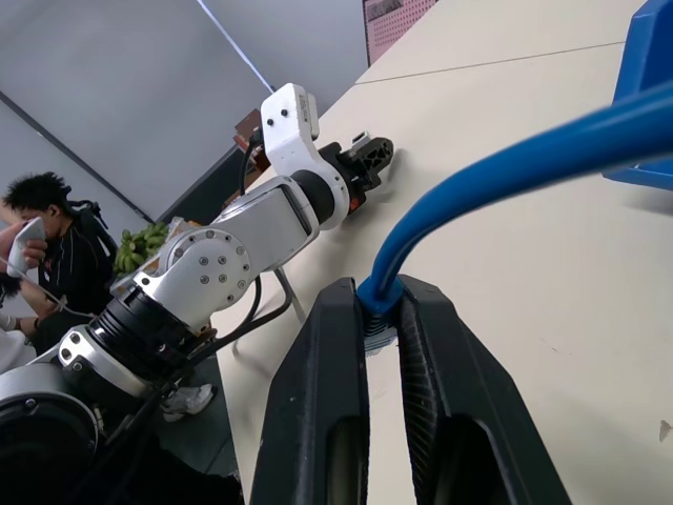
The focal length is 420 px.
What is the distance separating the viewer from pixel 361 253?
333mm

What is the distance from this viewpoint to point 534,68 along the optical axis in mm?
335

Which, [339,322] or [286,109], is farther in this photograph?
[286,109]

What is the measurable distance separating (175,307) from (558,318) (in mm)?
208

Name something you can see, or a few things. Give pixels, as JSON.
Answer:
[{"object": "blue cable", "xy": [504, 168]}]

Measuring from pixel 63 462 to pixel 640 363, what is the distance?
0.277m

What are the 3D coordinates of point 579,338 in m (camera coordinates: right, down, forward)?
(0.106, 0.034, 0.179)

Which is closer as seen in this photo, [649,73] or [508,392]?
[508,392]

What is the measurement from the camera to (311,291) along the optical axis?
1.118ft

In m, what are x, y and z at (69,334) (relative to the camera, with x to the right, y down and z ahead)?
(-0.154, 0.044, 0.240)

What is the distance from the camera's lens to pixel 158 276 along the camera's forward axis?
0.815 ft

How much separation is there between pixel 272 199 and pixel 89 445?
181mm

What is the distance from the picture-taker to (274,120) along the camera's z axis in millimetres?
328

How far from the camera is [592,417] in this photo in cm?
15.6

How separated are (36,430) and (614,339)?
10.90 inches

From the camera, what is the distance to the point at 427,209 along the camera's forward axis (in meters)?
0.064

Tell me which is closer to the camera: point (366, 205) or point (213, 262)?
point (213, 262)

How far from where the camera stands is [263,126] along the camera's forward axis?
334mm
